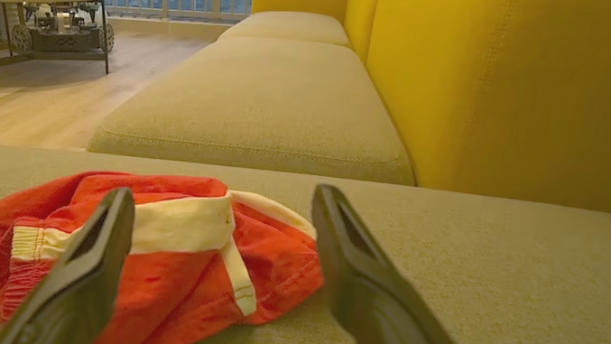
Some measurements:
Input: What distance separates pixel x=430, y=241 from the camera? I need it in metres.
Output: 0.438
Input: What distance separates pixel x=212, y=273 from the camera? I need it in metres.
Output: 0.275
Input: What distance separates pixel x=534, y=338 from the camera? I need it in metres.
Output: 0.346
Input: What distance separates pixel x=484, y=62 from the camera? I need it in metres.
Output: 0.632
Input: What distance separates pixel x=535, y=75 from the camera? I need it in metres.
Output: 0.614
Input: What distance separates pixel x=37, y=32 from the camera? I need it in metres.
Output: 2.572
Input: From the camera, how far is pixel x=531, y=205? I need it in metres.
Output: 0.560
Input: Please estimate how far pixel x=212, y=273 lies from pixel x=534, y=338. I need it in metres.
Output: 0.224
